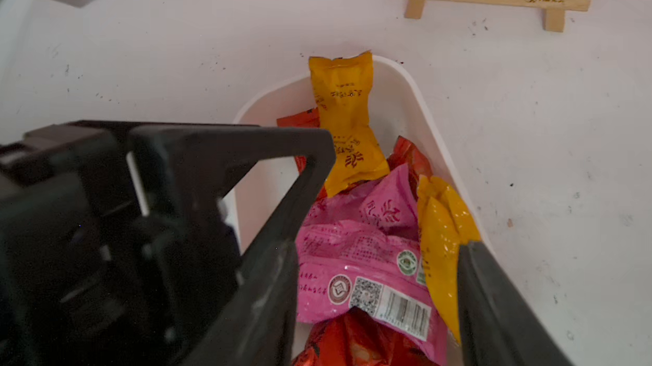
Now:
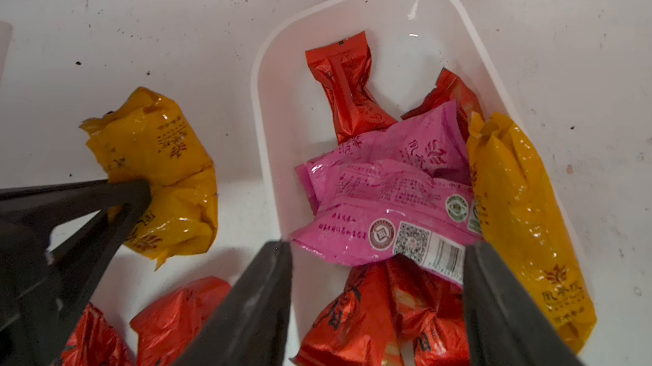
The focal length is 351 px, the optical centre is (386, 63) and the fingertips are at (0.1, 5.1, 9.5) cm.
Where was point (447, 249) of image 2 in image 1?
[397, 301]
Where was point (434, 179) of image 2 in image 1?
[388, 236]
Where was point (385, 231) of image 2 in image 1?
[342, 286]
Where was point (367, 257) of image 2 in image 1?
[326, 312]
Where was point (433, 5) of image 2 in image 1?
[389, 80]
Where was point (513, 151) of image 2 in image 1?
[448, 209]
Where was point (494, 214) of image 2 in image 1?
[435, 267]
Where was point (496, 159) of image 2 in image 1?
[435, 217]
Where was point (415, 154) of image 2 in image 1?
[372, 213]
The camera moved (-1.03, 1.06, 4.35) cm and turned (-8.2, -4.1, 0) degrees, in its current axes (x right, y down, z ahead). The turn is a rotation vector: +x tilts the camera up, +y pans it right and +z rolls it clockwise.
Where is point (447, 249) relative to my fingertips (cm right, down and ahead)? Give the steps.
In image 1: (397, 301)
Lens distortion: small
Without the rotation = (397, 301) rotated by (8.2, 4.1, 0) degrees = (420, 235)
Shift in x = 420 − 447 = -27 px
Pixels from centre = 420 − 386 = 34 px
Depth = (focal length × move right − pixels from centre × move ahead) / shift = (351 × (-1.03) − 34 × 4.35) / (-27) = (-361.53 − 147.9) / (-27) = -509.43 / (-27) = 18.9 cm
Right of the camera ≈ 3.3 cm
Down from the camera ≈ 9.4 cm
From the fingertips = (right, down, depth) − fingertips = (3.3, 9.4, 18.9) − (0.1, 5.1, 9.5) = (3.2, 4.3, 9.4) cm
Between the fingers? no
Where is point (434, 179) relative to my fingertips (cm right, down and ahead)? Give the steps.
In image 1: (388, 236)
Lens distortion: small
Without the rotation = (388, 236) rotated by (8.2, 4.1, 0) degrees = (412, 178)
Shift in x = 412 − 434 = -22 px
Pixels from centre = 412 − 386 = 26 px
Depth = (focal length × move right − pixels from centre × move ahead) / shift = (351 × (-1.03) − 26 × 4.35) / (-22) = (-361.53 − 113.1) / (-22) = -474.63 / (-22) = 21.6 cm
Right of the camera ≈ 3.0 cm
Down from the camera ≈ 6.7 cm
From the fingertips = (right, down, depth) − fingertips = (3.0, 6.7, 21.6) − (0.1, 5.1, 9.5) = (2.9, 1.6, 12.1) cm
Between the fingers? no
